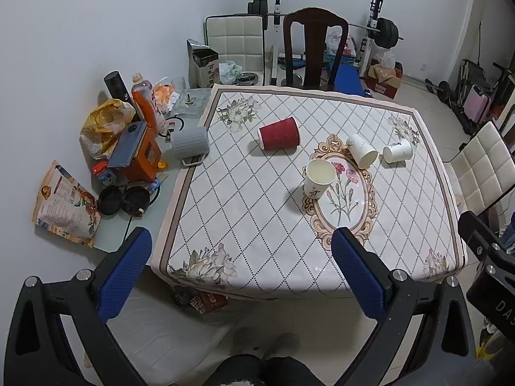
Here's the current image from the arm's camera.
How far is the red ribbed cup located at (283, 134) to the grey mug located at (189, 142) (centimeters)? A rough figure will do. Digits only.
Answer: 26
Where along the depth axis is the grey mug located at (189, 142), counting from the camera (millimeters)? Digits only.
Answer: 588
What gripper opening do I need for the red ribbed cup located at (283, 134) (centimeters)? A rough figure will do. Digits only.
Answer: 7
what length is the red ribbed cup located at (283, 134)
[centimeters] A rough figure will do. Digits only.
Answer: 11
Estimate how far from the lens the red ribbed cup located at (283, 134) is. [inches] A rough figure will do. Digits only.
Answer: 23
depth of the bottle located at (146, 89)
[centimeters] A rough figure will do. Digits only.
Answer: 58
